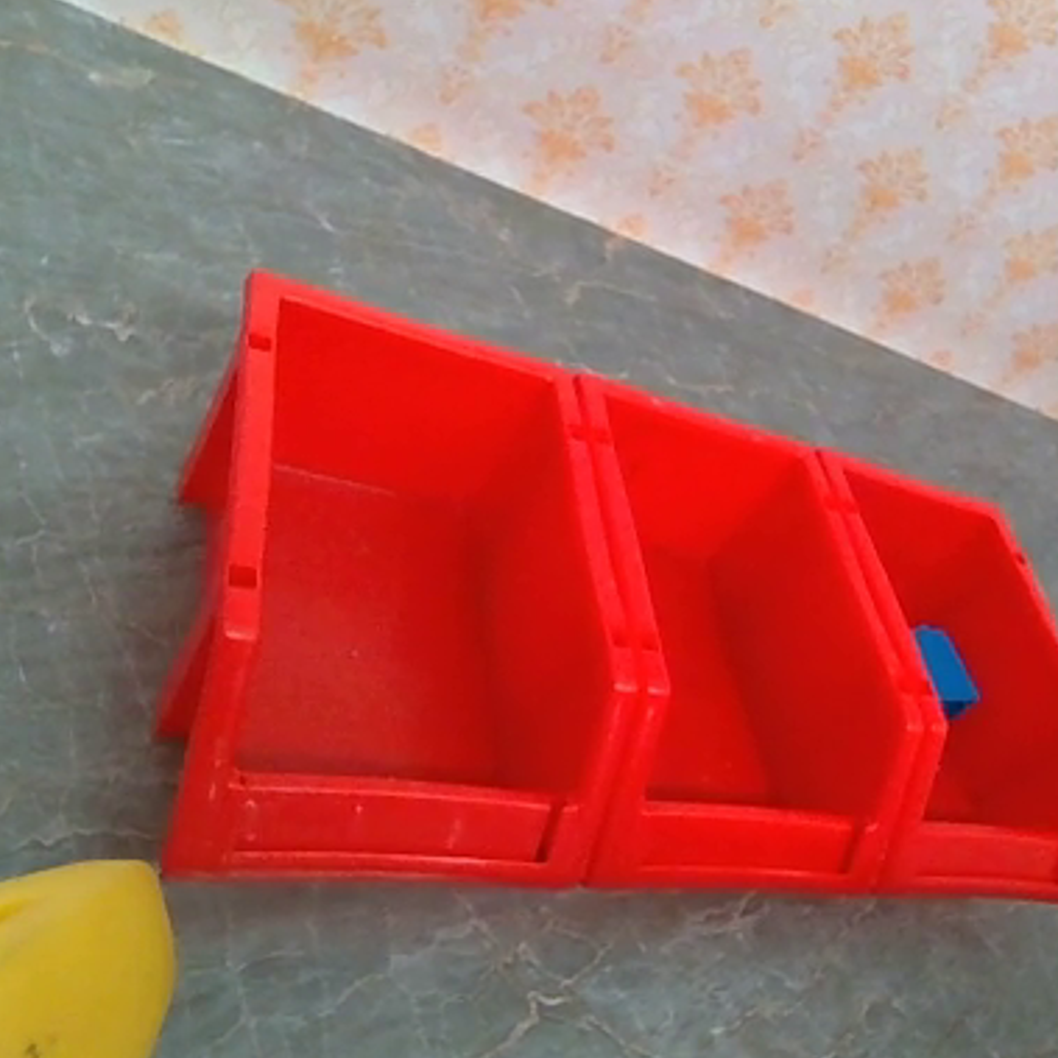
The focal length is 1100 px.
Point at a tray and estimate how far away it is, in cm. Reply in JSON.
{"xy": [378, 824], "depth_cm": 29.6}
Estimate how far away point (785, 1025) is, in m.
0.377
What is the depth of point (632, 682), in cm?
32.7
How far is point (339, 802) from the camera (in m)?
0.289
